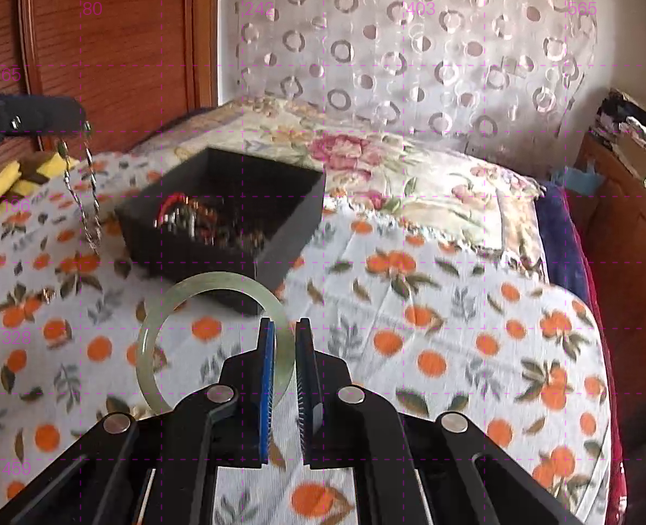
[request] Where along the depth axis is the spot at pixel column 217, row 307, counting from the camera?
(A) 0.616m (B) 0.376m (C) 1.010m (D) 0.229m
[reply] (D) 0.229m
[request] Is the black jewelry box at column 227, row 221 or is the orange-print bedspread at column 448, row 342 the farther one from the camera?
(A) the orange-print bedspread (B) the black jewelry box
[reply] (B) the black jewelry box
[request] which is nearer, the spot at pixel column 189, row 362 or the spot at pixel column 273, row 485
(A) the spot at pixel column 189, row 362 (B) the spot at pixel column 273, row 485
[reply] (B) the spot at pixel column 273, row 485
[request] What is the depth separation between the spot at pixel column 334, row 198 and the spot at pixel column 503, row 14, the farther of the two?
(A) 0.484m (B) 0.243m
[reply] (A) 0.484m
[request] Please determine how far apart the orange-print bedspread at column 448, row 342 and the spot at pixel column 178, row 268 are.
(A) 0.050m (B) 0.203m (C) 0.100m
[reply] (B) 0.203m
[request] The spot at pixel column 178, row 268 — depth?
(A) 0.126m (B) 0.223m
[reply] (B) 0.223m
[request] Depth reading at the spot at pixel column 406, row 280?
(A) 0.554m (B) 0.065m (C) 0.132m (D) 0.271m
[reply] (D) 0.271m
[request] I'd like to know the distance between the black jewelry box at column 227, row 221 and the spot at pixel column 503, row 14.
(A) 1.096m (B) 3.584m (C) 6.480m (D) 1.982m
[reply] (D) 1.982m
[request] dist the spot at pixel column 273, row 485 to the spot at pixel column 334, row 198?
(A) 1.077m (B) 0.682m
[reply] (B) 0.682m
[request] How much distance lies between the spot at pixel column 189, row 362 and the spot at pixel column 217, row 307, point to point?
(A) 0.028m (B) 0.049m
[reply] (B) 0.049m
